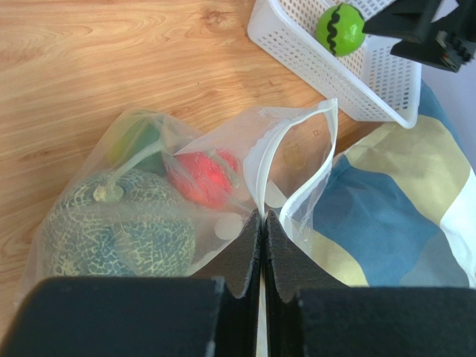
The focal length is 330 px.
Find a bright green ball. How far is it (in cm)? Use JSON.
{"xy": [339, 30], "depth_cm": 53.3}
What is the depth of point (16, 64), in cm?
31.1
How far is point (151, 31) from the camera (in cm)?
40.3
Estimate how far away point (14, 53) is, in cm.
31.2
